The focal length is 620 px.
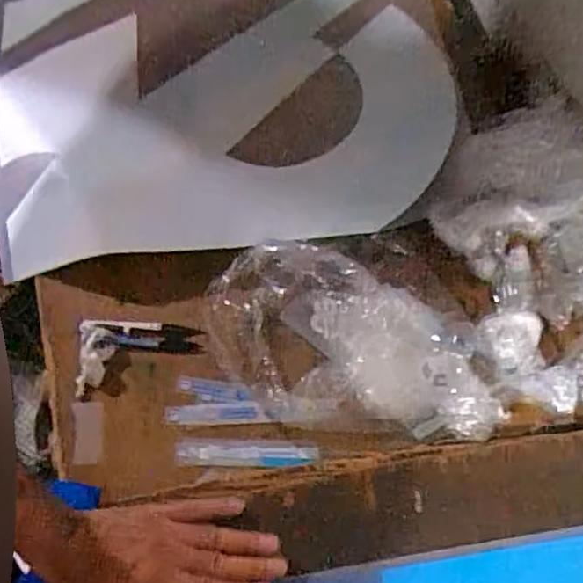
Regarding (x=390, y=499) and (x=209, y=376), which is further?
(x=209, y=376)

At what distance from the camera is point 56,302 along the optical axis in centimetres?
61.8

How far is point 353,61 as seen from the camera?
74.8 cm

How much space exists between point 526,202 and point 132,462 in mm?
476

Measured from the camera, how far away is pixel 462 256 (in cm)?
66.3

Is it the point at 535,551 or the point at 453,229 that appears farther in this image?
the point at 453,229

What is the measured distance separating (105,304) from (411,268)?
0.312 meters

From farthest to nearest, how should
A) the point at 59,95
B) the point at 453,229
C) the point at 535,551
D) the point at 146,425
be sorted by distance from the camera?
the point at 59,95 → the point at 453,229 → the point at 146,425 → the point at 535,551

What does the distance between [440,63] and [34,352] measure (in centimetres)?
53.2

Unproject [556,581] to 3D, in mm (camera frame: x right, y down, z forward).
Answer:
(211, 235, 486)

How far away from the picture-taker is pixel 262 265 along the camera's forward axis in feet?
2.035

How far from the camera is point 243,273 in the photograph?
627 mm

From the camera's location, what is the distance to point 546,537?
19.82 inches

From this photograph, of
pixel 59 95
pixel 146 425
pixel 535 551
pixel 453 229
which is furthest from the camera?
pixel 59 95

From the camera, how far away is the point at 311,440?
1.894 ft

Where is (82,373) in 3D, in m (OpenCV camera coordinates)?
(-0.204, 0.082, 0.581)

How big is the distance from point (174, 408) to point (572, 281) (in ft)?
1.327

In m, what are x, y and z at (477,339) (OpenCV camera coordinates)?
(0.174, 0.052, 0.609)

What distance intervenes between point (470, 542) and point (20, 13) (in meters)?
0.783

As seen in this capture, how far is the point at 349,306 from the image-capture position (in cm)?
62.9

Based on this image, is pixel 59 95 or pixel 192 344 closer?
pixel 192 344

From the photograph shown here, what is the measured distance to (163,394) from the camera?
1.925ft

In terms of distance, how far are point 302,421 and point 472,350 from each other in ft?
0.577
